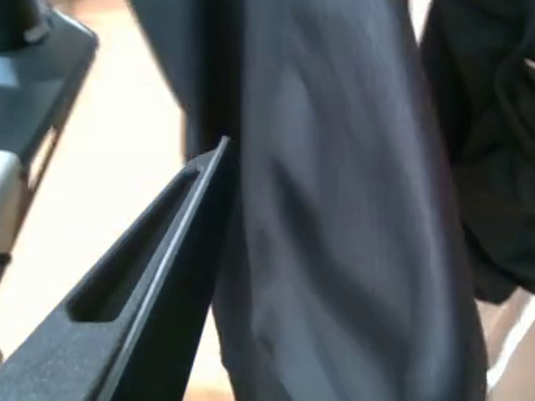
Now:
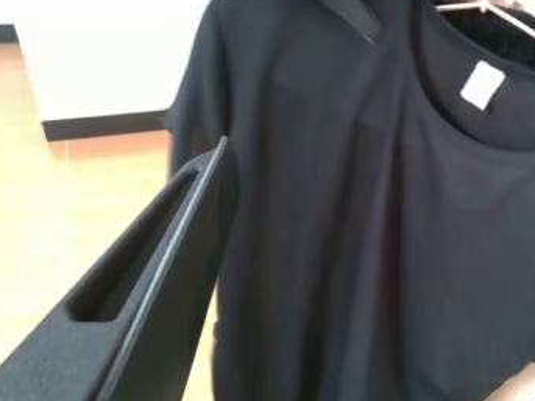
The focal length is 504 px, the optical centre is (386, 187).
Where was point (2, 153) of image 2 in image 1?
[140, 91]
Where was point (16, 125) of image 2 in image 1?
[154, 67]
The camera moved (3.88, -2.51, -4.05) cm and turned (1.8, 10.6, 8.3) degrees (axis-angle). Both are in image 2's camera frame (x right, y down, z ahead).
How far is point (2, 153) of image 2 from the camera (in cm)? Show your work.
Same point in image 1: (140, 91)
Lens distortion: too large to triangulate
Estimated depth ≈ 161.6 cm
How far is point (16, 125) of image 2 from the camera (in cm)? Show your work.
Same point in image 1: (154, 67)
Lens distortion: too large to triangulate
Estimated depth ≈ 171.9 cm
